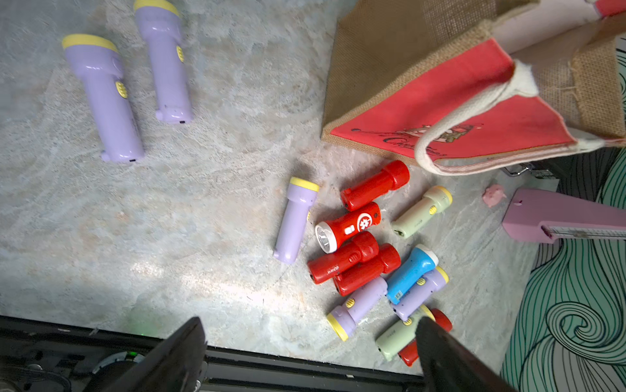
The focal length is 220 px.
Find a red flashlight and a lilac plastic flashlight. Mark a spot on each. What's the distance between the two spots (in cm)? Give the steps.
Red flashlight: at (394, 176), depth ≈ 38.2 cm
Lilac plastic flashlight: at (346, 315), depth ≈ 37.1 cm
Gap in the image plane ≈ 23.6 cm
Depth gap = 38.2 - 37.1 = 1.1 cm
Distance = √(gap in the image plane² + depth gap²) = √(23.6² + 1.1²) = 23.6 cm
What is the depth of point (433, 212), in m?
0.41
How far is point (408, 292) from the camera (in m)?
0.43
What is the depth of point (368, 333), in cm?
43.4
